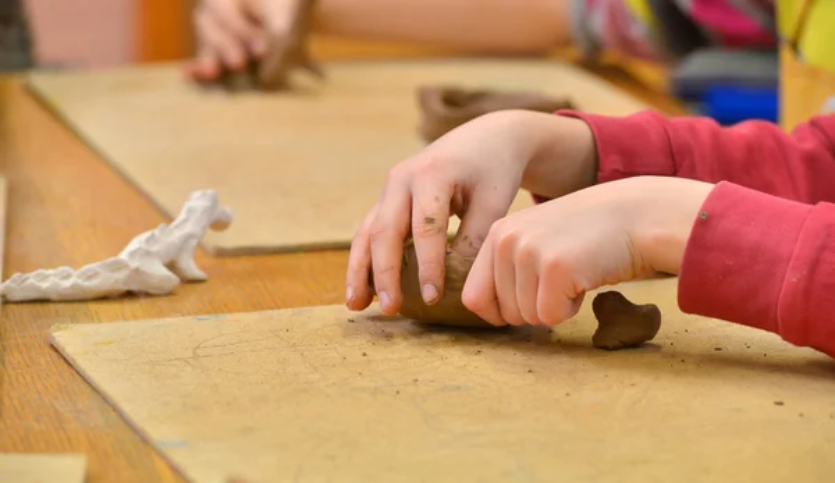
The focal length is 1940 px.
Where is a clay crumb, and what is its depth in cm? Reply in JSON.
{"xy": [622, 322], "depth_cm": 104.7}
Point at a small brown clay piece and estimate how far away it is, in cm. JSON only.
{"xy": [473, 106], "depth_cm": 148.6}
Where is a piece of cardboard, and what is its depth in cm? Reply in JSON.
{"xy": [284, 138], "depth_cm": 155.5}
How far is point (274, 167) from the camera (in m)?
1.45
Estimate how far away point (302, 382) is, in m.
1.00
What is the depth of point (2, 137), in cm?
154.9
